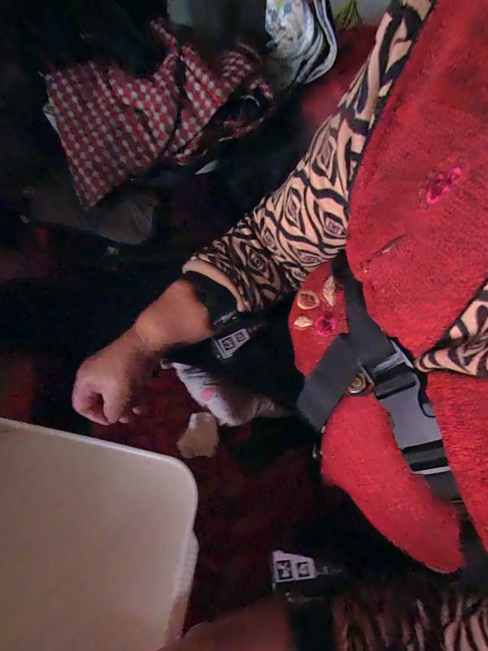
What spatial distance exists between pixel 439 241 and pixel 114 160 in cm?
55.6

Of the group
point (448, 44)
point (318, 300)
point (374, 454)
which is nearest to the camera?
point (448, 44)

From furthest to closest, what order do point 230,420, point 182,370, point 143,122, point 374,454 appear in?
point 143,122 → point 182,370 → point 230,420 → point 374,454

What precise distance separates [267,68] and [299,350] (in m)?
0.520

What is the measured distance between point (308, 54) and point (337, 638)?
2.677 feet

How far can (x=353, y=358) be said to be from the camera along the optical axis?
22.7 centimetres

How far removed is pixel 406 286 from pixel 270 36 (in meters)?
0.660

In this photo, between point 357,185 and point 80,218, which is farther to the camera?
point 80,218

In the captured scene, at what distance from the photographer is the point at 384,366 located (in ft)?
0.678

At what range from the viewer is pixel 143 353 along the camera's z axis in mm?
308

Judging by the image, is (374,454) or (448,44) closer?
(448,44)

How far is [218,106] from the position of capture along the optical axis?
1.525ft

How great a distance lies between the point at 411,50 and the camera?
0.484ft

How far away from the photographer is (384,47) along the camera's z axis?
15.4cm

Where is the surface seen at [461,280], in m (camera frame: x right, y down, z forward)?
(0.109, -0.023, 0.141)

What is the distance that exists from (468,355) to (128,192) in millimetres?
575

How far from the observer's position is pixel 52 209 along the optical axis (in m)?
0.509

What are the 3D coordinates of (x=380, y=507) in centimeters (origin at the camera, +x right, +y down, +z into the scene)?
(10.2, 13.6, 20.9)

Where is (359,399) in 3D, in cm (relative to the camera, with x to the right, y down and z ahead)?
(9.2, 5.9, 22.3)

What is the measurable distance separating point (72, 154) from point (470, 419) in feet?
2.093

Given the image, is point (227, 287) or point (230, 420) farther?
point (230, 420)

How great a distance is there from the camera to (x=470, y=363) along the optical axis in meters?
0.137

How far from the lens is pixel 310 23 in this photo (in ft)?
1.671
